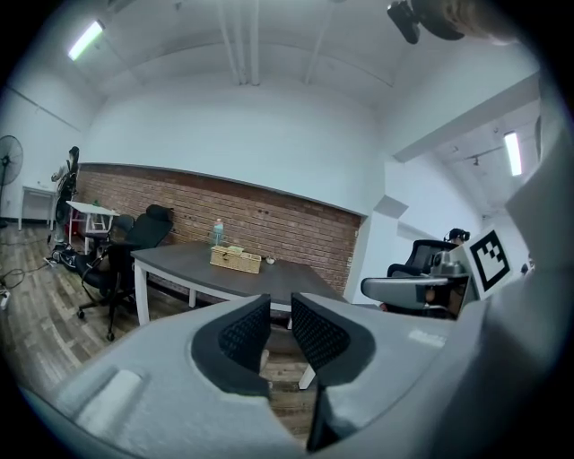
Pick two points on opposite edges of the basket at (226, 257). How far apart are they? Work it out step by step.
Actual span ≈ 31.2 cm
Opposite edges: (211, 253), (260, 264)
Span in the image = √((260 - 211)² + (264 - 253)²) = 50 px
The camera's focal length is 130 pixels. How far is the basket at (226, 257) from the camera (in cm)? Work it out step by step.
Depth = focal length × actual span / span in the image = 130 × 31.2 / 50 = 81.1 cm
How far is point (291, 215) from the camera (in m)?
1.42
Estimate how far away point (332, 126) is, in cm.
134.2
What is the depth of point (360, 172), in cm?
138.1
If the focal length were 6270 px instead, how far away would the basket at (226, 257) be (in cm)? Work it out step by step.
Depth = focal length × actual span / span in the image = 6270 × 31.2 / 50 = 3912.5 cm
